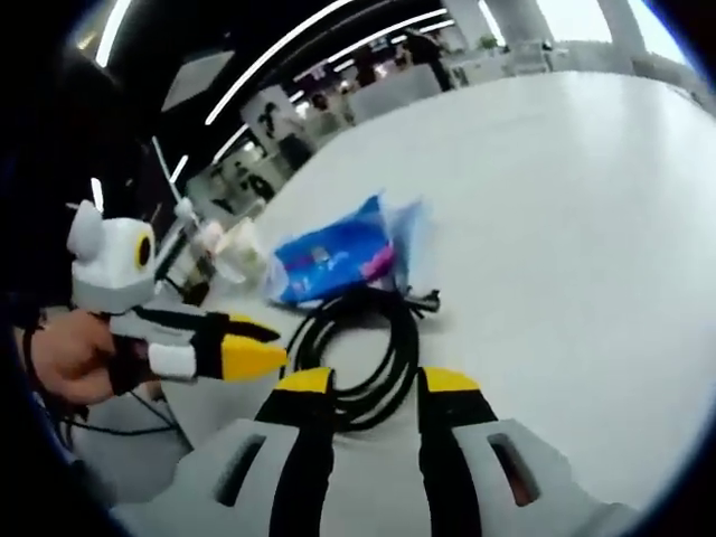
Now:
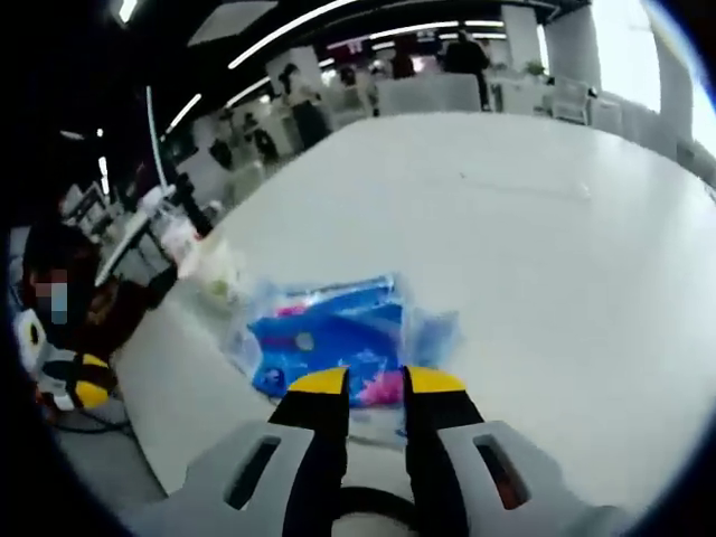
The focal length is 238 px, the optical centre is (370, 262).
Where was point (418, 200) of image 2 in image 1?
[394, 162]
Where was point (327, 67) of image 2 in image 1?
[298, 101]
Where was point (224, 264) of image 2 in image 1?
[250, 240]
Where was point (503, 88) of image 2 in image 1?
[466, 70]
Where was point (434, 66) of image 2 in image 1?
[394, 69]
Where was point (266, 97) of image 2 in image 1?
[250, 144]
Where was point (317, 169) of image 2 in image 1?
[312, 176]
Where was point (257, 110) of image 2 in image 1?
[245, 158]
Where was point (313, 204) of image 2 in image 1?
[315, 195]
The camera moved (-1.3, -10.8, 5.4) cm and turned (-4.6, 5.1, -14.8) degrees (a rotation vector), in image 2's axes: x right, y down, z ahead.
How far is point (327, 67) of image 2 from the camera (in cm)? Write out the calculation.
Same point in image 1: (298, 101)
Lens distortion: too large to triangulate
Estimated depth ≈ 258.7 cm
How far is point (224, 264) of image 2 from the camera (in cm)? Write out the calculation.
Same point in image 1: (250, 240)
Lens distortion: too large to triangulate
Estimated depth ≈ 22.8 cm
